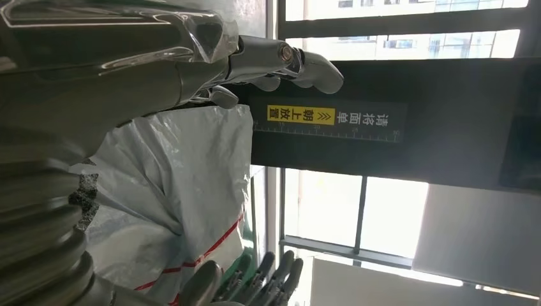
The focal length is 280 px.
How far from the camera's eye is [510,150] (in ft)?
0.851

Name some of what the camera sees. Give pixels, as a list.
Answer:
- package [178,185]

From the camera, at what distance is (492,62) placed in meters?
0.245

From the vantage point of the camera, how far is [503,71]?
0.802 ft

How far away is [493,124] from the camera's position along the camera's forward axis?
25.7cm

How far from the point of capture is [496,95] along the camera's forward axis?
251 millimetres

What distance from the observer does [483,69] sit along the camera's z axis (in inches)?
9.77

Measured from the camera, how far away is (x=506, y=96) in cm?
24.9
